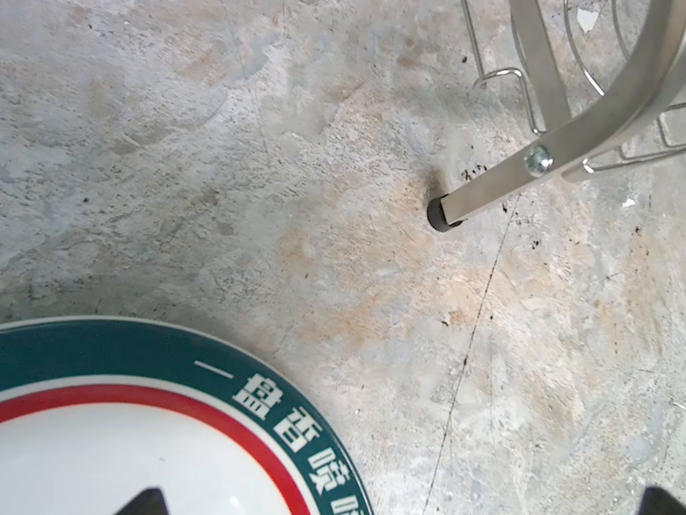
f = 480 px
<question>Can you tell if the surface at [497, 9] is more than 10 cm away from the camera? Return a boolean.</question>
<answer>true</answer>
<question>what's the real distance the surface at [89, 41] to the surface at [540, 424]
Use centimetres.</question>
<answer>around 25.1 cm</answer>
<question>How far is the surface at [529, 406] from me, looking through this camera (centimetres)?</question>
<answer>around 23.5 cm</answer>
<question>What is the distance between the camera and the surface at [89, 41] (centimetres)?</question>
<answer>around 19.2 cm</answer>
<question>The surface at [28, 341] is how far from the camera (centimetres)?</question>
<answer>around 15.9 cm</answer>
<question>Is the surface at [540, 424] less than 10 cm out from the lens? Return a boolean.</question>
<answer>false</answer>
